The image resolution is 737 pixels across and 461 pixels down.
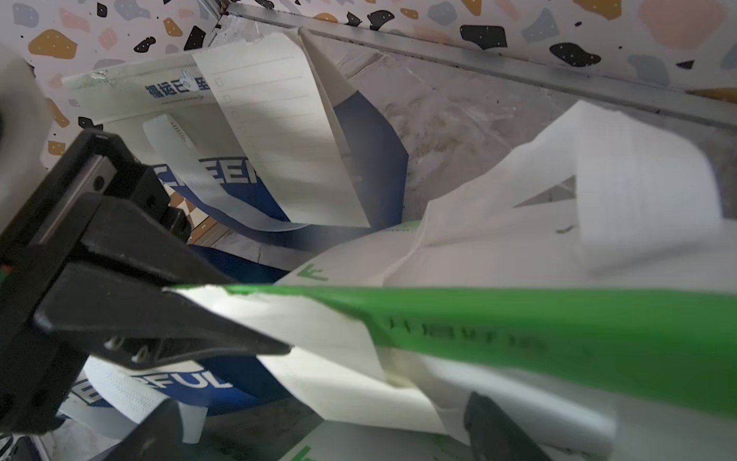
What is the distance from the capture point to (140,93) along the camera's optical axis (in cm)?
21.3

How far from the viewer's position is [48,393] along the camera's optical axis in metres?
0.11

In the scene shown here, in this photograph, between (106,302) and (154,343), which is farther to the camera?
(154,343)

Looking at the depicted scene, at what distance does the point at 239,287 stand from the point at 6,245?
0.08 meters

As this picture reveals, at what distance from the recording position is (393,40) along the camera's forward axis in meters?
0.49

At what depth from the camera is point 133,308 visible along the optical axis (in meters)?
0.10

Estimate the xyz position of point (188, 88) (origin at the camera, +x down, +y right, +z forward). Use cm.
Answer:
(-8.4, -11.5, 20.6)

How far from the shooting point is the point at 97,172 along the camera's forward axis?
0.13 m

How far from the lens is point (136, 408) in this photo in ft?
0.74

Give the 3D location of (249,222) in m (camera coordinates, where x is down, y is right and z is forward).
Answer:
(-0.007, -0.108, 0.299)

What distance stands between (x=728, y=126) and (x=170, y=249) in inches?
18.37

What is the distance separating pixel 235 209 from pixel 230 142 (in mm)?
69

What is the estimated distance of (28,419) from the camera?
10.3 centimetres

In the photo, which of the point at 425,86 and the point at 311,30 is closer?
the point at 425,86

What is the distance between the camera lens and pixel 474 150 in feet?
1.32

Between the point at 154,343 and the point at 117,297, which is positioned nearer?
the point at 117,297

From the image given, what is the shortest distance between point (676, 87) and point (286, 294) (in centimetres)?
45.4
